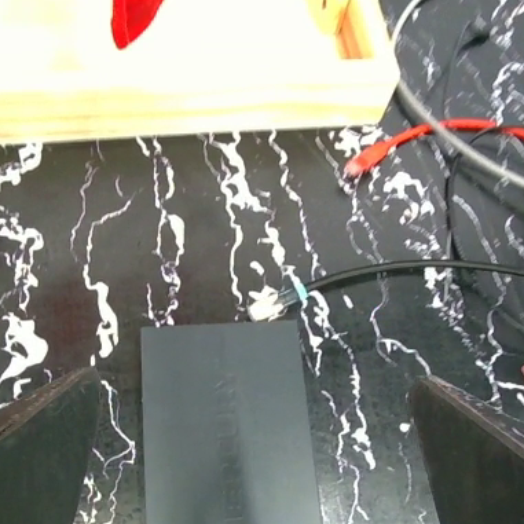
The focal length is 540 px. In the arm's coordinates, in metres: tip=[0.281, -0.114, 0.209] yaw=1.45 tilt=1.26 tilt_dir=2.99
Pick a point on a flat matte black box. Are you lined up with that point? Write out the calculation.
Flat matte black box: at (230, 458)
Spot straight below the gripper: (224, 468)
Error right in the picture ~ 0.002 m
Error up in the picture ~ 0.005 m
Picture right, in the arm's axes = (cos(yaw), sin(yaw)) = (cos(1.45), sin(1.45)) = (0.121, 0.993)
Picture up, in the arm's axes = (-sin(yaw), cos(yaw)) = (-0.993, 0.121)
Move = error right * picture right + error up * picture up = 0.002 * (0.121, 0.993) + 0.005 * (-0.993, 0.121) = (-0.005, 0.003) m
Target = tip + move = (0.281, -0.114) + (-0.005, 0.003) = (0.276, -0.111) m
Length of the move = sqrt((-0.005)**2 + 0.003**2) = 0.006 m
Lined up (within 0.02 m)? 0.006 < 0.02, so yes
